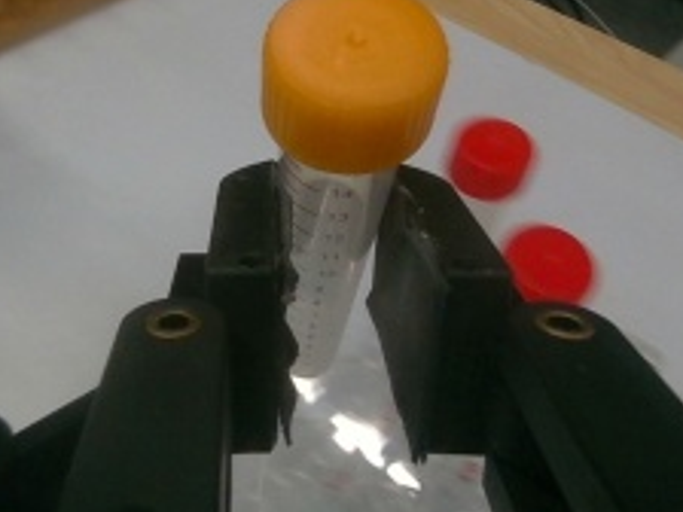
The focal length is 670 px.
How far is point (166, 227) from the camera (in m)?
0.305
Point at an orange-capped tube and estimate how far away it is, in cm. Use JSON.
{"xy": [358, 50], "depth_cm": 5.7}
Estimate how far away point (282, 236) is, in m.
0.086
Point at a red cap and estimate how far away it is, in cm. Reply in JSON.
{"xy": [492, 156], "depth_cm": 16.3}
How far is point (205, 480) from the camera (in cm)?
5.1
